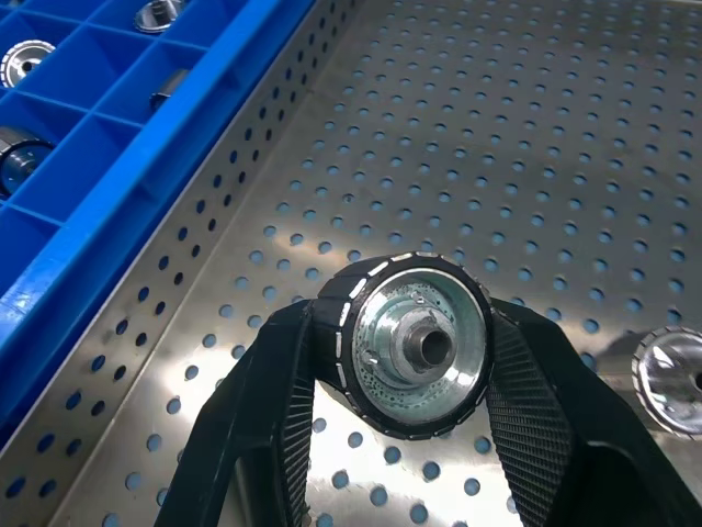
Seen from the camera, the metal roller at (416,346) lies at a depth of 0.081m.
Point (192,328) lies at roughly 0.208m from the camera.
In camera coordinates, point (57,320) has a depth of 0.154m.
Comparing point (374,142) with point (544,367), the object at greater depth is point (374,142).
Taking depth into account, the metal roller at (416,346) and point (177,143) are 0.151m apart.
